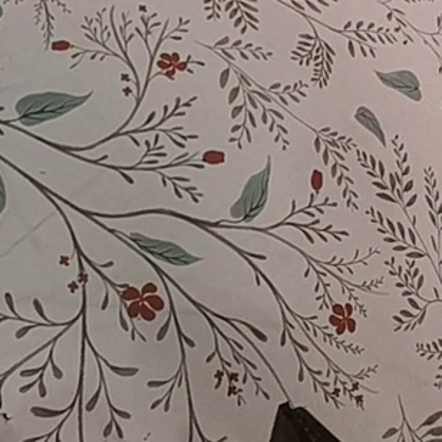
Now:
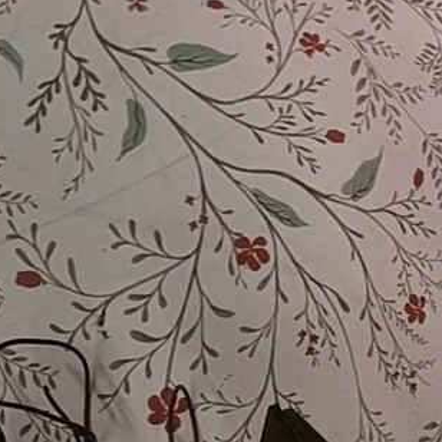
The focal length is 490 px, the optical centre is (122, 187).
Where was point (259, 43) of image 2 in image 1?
[113, 77]
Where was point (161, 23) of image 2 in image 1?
[6, 78]
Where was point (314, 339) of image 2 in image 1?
[234, 377]
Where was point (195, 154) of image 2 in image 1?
[62, 210]
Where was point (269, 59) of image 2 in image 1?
[126, 91]
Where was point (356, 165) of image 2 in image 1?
[243, 183]
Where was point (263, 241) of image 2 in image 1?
[153, 287]
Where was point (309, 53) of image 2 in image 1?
[170, 75]
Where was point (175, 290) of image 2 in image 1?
[68, 357]
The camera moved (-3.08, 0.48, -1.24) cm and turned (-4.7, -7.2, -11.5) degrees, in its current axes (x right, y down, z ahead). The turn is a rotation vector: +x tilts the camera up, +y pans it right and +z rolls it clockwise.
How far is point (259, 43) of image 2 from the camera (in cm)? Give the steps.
Match in image 1: (113, 77)
Lens distortion: too large to triangulate
Depth ≈ 21.9 cm
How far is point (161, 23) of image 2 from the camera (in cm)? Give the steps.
Match in image 1: (6, 78)
Lens distortion: too large to triangulate
Depth ≈ 21.8 cm
